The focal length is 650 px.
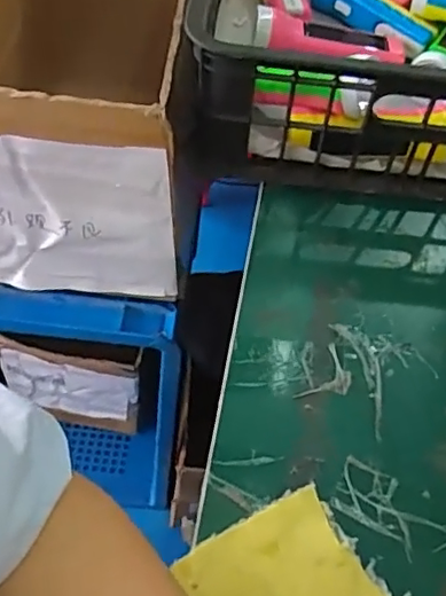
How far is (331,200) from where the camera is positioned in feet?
1.897

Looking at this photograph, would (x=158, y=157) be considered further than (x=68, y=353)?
No

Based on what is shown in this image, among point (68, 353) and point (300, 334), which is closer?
point (300, 334)

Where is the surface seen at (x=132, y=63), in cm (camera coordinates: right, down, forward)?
(-11.7, -30.9, 84.9)

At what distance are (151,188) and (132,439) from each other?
2.313ft

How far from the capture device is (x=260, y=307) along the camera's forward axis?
506mm

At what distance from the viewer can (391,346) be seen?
495mm

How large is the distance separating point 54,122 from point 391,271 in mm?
302

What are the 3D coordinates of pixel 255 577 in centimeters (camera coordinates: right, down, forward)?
(2.0, 16.6, 39.3)

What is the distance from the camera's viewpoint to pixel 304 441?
0.446 m

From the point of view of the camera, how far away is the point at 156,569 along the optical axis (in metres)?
0.327

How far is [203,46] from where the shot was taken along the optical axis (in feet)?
1.593

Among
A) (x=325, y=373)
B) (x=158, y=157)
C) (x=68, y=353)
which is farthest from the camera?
(x=68, y=353)

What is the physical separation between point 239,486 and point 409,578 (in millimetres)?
118

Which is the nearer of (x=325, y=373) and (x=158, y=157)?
(x=325, y=373)

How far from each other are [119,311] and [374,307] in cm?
31.6

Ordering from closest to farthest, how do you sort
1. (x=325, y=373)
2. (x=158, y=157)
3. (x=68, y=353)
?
1. (x=325, y=373)
2. (x=158, y=157)
3. (x=68, y=353)

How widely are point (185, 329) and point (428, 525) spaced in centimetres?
64.9

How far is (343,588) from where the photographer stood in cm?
39.1

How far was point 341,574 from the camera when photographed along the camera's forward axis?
39.5 cm

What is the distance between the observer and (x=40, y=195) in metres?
0.594

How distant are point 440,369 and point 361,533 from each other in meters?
0.144

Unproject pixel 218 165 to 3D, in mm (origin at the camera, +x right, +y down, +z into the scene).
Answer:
(-3, -122, 593)
